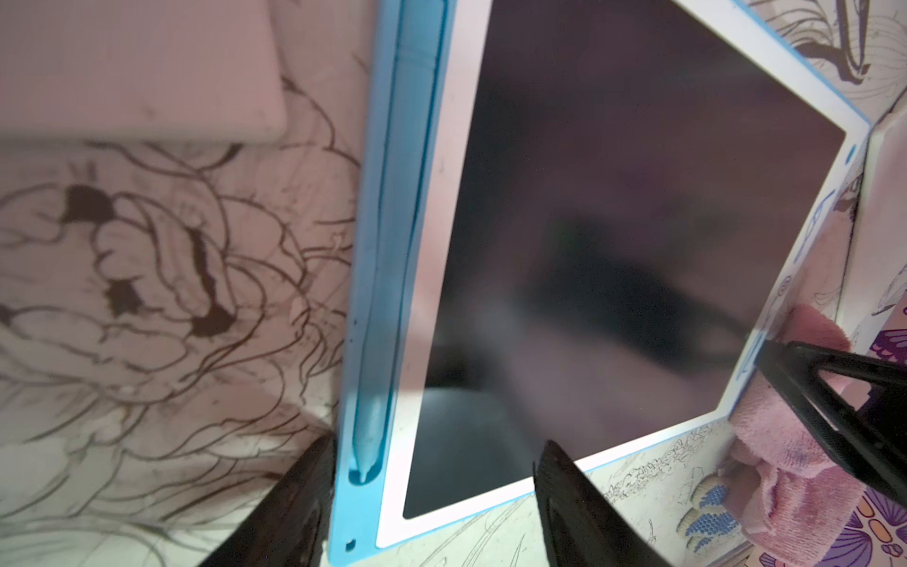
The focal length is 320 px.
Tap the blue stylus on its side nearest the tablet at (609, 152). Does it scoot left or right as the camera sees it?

left

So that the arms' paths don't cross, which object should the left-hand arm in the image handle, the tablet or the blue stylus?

the blue stylus

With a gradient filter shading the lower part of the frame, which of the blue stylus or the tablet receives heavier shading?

the blue stylus

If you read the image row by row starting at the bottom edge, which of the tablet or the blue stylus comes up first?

the blue stylus

